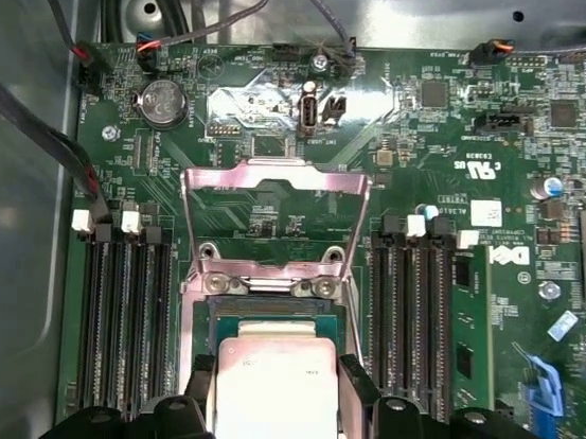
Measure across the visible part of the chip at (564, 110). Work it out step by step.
Real span ≈ 1.2 cm
Edges: (564, 101), (564, 127)
Apparent span = 127 - 101 = 26 px
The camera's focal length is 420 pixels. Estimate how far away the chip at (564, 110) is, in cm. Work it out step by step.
Distance = focal length × real span / apparent span = 420 × 1.2 / 26 = 19.4 cm
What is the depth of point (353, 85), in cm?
19.2
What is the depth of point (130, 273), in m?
0.18
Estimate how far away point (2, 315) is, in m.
0.15
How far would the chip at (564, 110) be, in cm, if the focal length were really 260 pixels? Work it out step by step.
Distance = focal length × real span / apparent span = 260 × 1.2 / 26 = 12.0 cm
